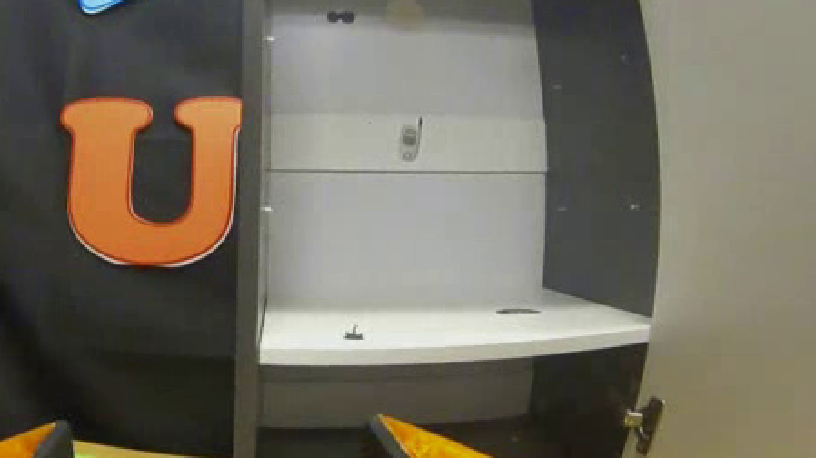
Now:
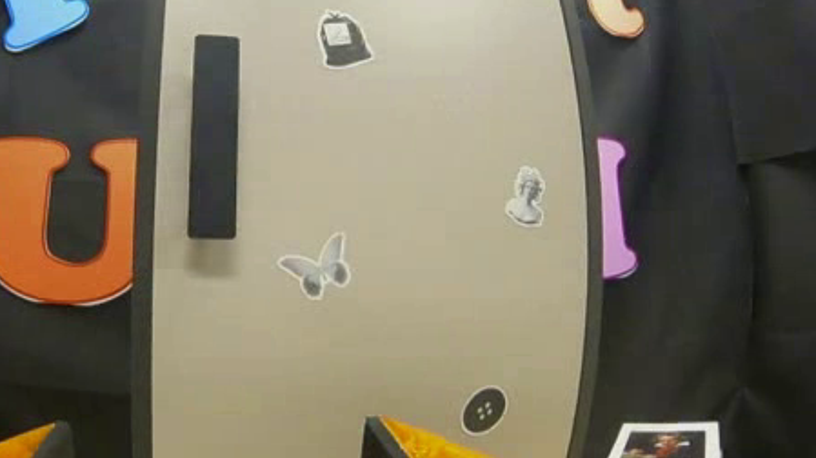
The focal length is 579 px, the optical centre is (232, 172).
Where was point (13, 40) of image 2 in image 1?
[89, 2]
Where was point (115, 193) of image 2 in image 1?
[200, 151]
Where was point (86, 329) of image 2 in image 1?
[177, 291]
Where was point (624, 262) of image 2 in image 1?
hidden
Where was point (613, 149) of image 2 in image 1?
hidden
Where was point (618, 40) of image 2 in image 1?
out of view
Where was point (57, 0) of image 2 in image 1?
out of view
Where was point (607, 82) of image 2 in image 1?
hidden
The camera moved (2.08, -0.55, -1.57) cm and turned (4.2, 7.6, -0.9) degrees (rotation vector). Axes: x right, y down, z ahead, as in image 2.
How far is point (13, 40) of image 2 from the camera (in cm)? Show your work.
Same point in image 1: (89, 2)
Lens distortion: too large to triangulate
Depth ≈ 97.8 cm
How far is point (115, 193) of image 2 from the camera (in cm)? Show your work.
Same point in image 1: (200, 151)
Lens distortion: small
Without the rotation = (200, 151) rotated by (-4.2, -7.6, 0.9) degrees = (122, 192)
Shift in x = 122 - 115 = 7 px, too small to triangulate
Depth ≈ 90.0 cm
